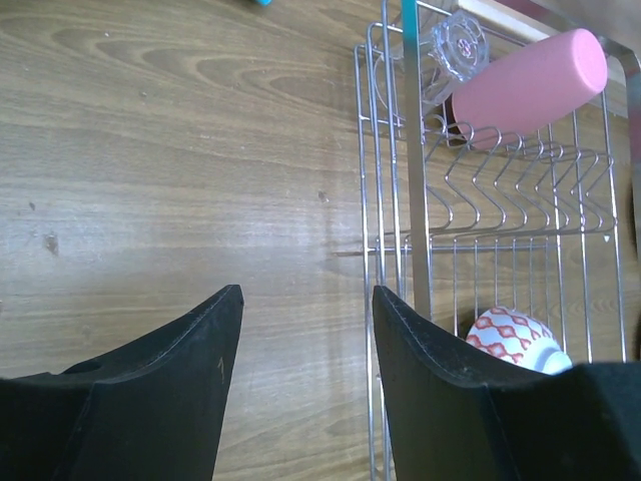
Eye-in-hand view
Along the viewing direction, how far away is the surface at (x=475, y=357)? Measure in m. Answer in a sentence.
Along the camera's viewing axis, the surface at (x=475, y=357) is 0.081 m out.
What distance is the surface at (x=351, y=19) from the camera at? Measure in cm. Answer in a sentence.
The distance from the camera to the surface at (x=351, y=19) is 35.6 cm.
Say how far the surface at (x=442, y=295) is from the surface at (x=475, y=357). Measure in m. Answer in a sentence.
The 3D distance between the surface at (x=442, y=295) and the surface at (x=475, y=357) comes to 0.323 m.
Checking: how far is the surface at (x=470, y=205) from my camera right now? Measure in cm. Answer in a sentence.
Looking through the camera, the surface at (x=470, y=205) is about 42.0 cm away.
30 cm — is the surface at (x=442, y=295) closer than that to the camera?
nope
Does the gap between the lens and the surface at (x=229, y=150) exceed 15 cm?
yep
